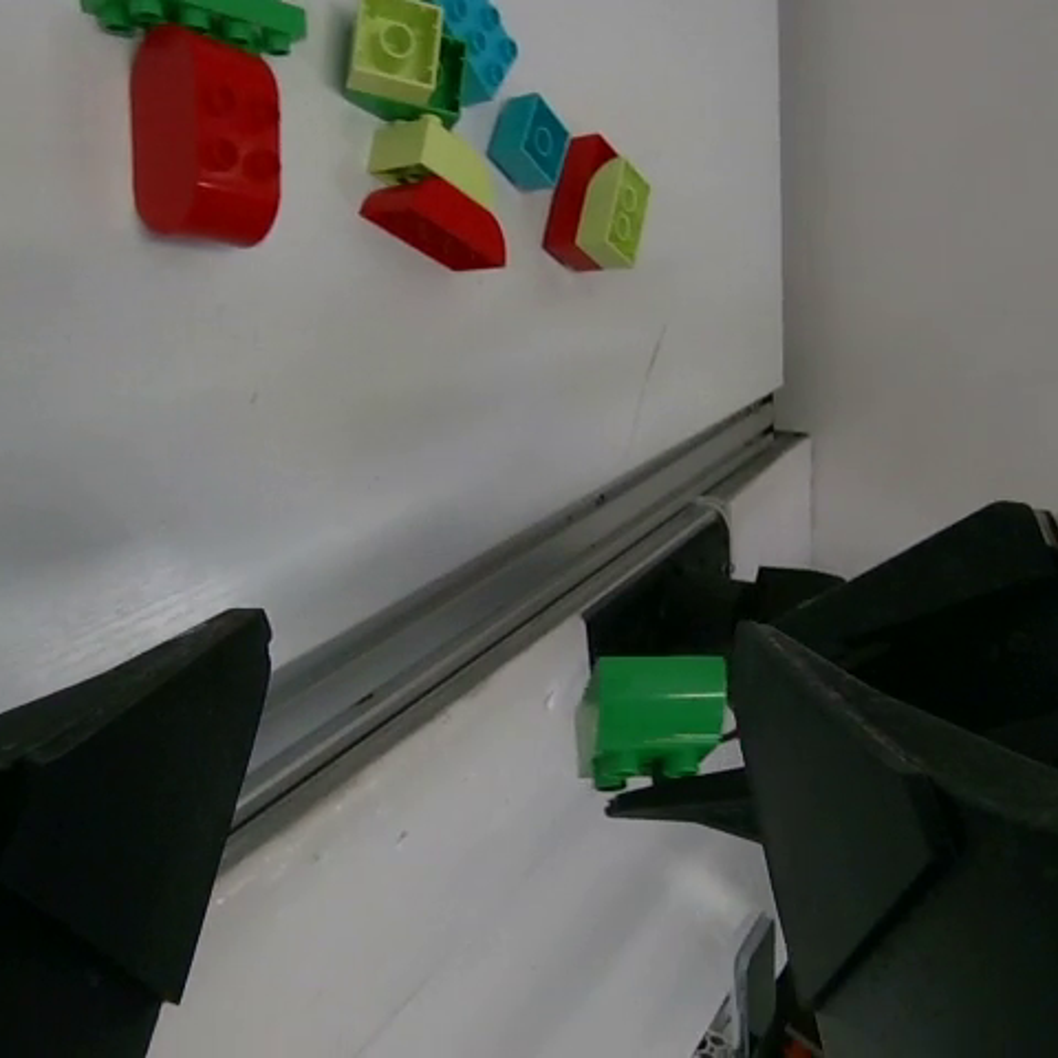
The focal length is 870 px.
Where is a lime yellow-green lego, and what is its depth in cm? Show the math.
Position in the image: (419, 148)
Edges: (376, 140), (487, 169)
Size in the image = sqrt((487 - 376)^2 + (169 - 140)^2) = 115 px
Actual size: about 4.8 cm
Depth = focal length * actual size / size in the image = 870 * 4.8 / 115 = 36.3 cm
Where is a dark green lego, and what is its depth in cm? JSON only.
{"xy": [444, 104], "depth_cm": 36.4}
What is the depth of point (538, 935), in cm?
55.0
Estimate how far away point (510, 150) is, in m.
0.41
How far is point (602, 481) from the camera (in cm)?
54.5
